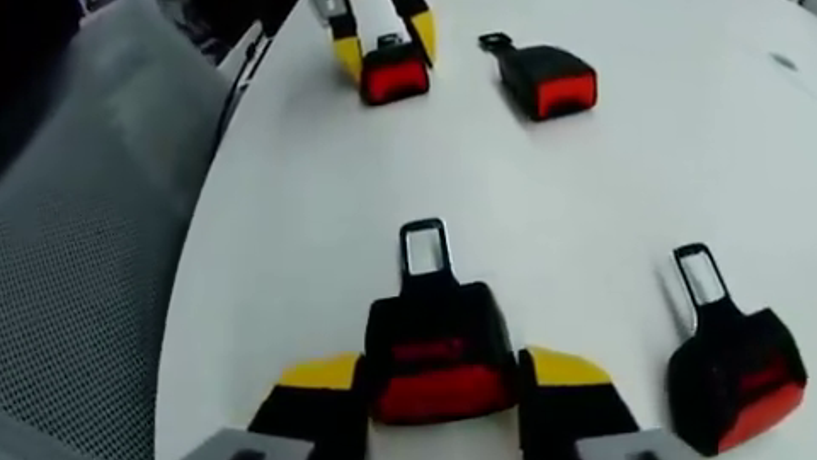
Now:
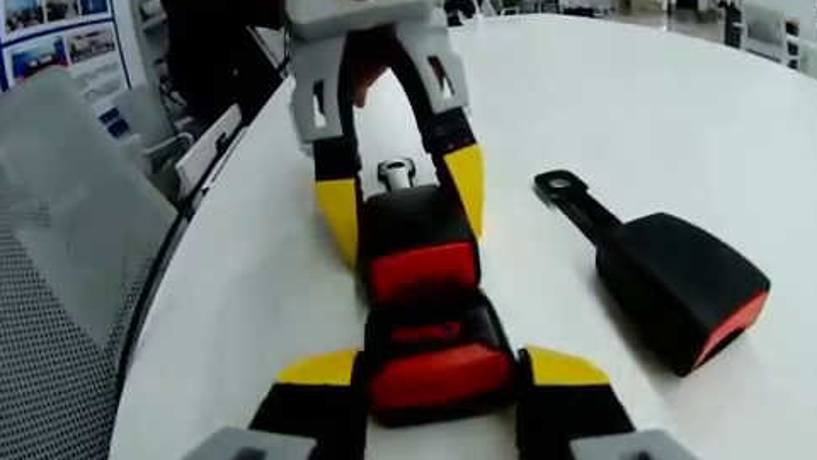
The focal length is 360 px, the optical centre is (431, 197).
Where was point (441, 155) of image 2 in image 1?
[409, 18]
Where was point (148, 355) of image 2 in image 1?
[226, 158]
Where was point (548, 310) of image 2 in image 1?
[469, 98]
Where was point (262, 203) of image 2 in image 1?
[299, 71]
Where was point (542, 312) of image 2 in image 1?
[464, 99]
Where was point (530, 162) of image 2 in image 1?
[483, 33]
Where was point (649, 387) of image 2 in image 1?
[519, 131]
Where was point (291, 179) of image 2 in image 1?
[319, 56]
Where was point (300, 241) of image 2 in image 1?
[327, 84]
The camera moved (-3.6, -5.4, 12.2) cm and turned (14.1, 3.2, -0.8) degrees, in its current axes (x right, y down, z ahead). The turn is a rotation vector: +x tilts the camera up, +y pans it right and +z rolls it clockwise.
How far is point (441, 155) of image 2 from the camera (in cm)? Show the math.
Same point in image 1: (409, 18)
Lens distortion: too large to triangulate
Depth by eye ≈ 18.0 cm
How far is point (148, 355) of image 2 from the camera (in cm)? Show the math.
Same point in image 1: (226, 158)
Lens distortion: too large to triangulate
Depth by eye ≈ 13.3 cm
